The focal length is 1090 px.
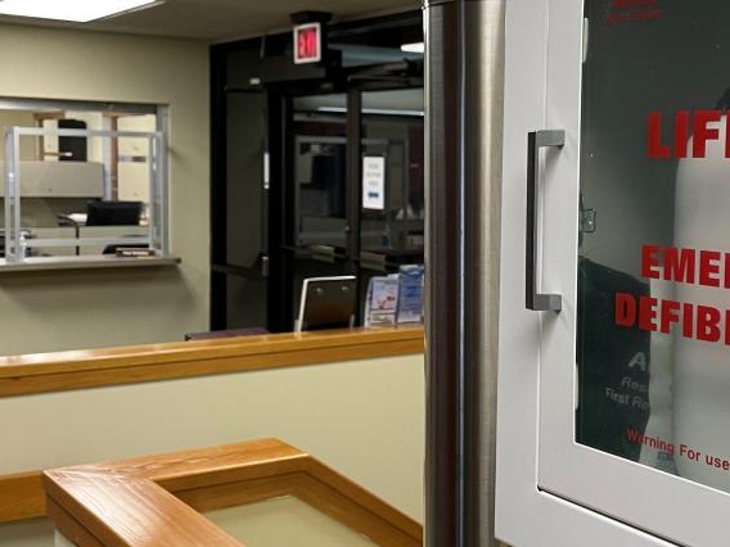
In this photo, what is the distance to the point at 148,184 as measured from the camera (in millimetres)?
7944

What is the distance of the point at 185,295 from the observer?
799cm

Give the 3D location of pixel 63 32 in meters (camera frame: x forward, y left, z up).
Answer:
(7.49, 1.99, 1.60)

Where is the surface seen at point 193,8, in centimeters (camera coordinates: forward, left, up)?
(625, 95, 149)

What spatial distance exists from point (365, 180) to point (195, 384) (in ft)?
9.78

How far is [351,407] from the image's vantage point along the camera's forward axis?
3986mm

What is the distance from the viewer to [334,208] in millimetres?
6764

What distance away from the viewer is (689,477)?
2.30ft

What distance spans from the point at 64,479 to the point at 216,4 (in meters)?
4.17

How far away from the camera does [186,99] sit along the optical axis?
7969mm

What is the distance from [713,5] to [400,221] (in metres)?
5.50

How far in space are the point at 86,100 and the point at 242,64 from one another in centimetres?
107

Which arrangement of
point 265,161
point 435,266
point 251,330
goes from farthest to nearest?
point 265,161 > point 251,330 > point 435,266

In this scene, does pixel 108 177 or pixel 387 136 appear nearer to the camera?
pixel 387 136

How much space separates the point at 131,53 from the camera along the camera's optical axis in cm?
774

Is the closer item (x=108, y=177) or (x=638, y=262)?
(x=638, y=262)

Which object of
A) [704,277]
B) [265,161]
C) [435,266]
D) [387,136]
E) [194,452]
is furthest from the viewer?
[265,161]

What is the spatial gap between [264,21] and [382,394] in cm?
336

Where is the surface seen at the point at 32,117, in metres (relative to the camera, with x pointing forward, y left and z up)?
(7.66, 2.24, 1.06)

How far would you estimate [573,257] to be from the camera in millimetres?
770

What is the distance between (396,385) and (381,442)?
0.71ft

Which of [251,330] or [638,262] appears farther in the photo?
[251,330]

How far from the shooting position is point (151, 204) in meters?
7.90
